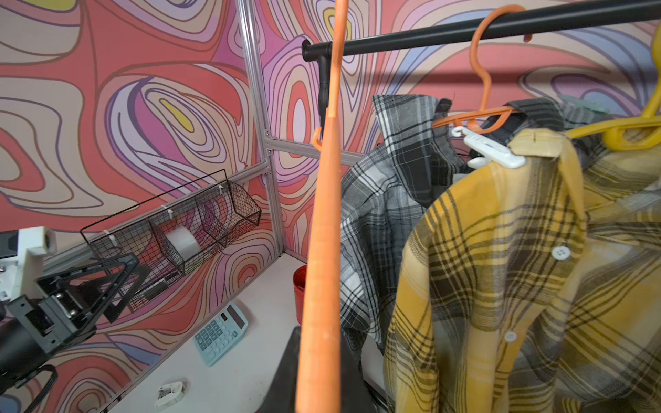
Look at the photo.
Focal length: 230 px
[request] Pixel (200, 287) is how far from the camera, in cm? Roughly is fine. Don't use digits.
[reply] Seventy-nine centimetres
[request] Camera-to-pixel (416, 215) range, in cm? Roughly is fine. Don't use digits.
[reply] Thirty-one centimetres
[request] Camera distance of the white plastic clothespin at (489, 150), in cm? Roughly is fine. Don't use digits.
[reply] Twenty centimetres
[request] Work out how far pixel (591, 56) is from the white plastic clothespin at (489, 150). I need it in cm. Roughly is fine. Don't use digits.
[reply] Thirty-eight centimetres
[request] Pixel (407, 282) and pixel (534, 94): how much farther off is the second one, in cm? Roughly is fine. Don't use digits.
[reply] Nineteen centimetres
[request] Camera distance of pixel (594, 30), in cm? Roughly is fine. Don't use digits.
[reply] Thirty-six centimetres
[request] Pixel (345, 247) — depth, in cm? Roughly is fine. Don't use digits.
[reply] Thirty-one centimetres
